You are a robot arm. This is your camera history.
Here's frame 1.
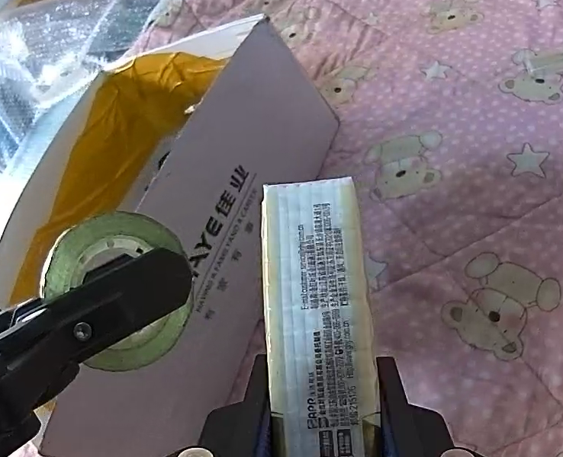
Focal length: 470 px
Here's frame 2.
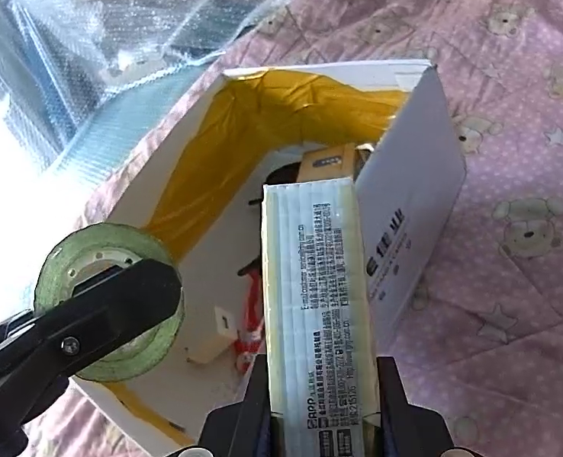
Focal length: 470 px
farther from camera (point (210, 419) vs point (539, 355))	Point (539, 355).
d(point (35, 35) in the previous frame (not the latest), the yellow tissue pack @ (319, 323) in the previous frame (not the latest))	99.0cm.
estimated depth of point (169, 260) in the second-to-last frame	13.7cm.
